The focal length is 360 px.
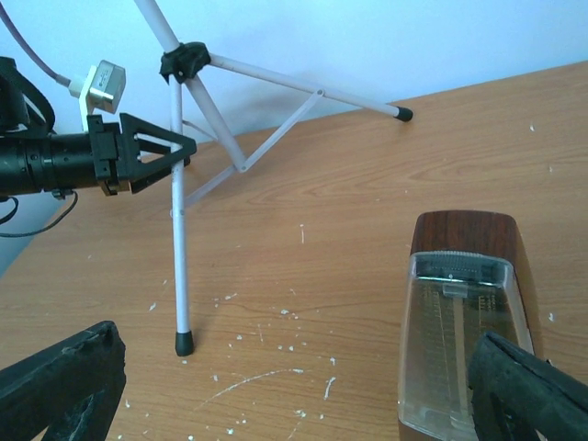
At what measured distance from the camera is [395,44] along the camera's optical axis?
0.53 meters

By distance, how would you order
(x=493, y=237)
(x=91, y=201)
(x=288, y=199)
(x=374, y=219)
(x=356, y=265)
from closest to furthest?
(x=493, y=237), (x=356, y=265), (x=374, y=219), (x=288, y=199), (x=91, y=201)

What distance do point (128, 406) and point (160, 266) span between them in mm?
192

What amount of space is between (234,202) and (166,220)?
0.13 metres

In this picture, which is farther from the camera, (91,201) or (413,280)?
(91,201)

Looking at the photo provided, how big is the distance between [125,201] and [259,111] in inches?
12.33

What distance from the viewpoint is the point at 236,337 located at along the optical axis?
390mm

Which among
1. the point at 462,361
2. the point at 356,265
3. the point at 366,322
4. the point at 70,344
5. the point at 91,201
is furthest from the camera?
the point at 91,201

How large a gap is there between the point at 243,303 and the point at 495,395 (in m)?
0.36

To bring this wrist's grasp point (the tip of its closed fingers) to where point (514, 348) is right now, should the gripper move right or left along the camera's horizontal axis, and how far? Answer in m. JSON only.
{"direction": "right", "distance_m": 0.048}

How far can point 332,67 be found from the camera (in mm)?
579

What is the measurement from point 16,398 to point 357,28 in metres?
0.58

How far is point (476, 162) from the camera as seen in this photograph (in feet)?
1.42

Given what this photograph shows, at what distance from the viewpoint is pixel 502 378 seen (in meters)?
0.08

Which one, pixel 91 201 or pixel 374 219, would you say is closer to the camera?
pixel 374 219

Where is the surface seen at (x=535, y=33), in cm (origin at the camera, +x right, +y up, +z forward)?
(32.8, 25.2, 48.3)

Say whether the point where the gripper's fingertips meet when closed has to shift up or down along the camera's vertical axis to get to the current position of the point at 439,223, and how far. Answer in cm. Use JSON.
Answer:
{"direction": "up", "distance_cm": 3.1}

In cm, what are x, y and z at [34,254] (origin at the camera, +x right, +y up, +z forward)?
(-50.2, -6.8, 68.8)

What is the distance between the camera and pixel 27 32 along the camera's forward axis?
0.65 m

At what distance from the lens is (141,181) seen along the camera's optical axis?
0.40m

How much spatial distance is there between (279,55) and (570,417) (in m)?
0.60

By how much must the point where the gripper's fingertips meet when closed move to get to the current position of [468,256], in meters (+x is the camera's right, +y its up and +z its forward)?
(0.064, 0.018, 0.039)

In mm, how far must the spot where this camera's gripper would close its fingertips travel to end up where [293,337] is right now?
284

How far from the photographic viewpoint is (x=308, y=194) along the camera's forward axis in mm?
508

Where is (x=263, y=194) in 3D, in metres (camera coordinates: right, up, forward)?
(-0.046, 0.037, 0.547)

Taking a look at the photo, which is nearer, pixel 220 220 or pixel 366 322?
pixel 366 322

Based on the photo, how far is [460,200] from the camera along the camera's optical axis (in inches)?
15.93
